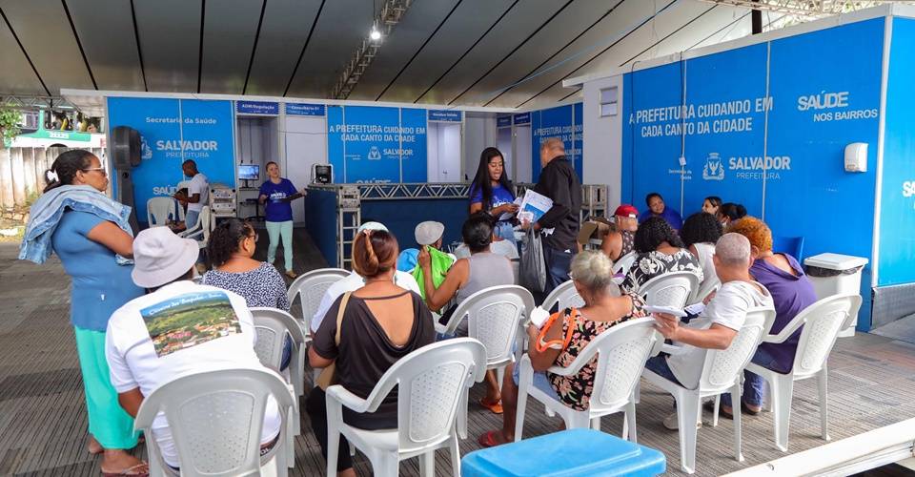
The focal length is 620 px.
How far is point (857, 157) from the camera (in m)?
5.30
